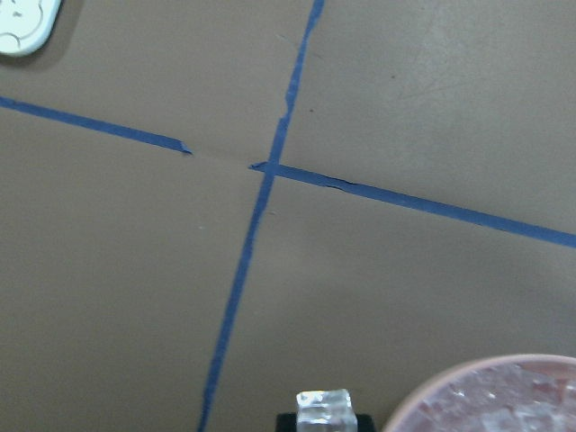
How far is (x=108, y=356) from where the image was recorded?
35.7cm

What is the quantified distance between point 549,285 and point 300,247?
194 mm

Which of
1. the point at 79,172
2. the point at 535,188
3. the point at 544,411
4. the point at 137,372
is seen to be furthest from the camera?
the point at 79,172

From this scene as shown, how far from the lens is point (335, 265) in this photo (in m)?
0.342

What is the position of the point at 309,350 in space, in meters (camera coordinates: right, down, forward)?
(0.016, 0.109, 0.335)

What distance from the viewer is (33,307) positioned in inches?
14.68

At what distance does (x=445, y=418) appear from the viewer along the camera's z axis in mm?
271

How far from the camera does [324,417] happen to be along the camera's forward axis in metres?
0.155

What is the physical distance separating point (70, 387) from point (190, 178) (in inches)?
8.17

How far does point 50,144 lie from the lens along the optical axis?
1.288 ft

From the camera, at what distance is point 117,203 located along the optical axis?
1.230 feet

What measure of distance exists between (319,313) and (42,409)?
0.837 ft

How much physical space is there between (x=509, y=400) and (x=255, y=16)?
0.366 m

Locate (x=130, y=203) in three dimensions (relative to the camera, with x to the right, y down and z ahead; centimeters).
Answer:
(-14.3, -1.0, 37.3)

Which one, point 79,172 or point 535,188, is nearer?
point 535,188

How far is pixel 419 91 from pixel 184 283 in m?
0.258

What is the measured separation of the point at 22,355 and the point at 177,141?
23.5cm

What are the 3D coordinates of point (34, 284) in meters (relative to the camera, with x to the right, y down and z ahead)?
(-0.230, 0.064, 0.376)

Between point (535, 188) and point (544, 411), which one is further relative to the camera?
point (535, 188)

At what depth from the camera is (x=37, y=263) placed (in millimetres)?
378

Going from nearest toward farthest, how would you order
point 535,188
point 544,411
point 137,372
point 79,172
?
point 544,411
point 535,188
point 137,372
point 79,172

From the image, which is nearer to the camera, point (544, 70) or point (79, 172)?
point (544, 70)

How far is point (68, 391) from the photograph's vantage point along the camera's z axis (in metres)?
0.358
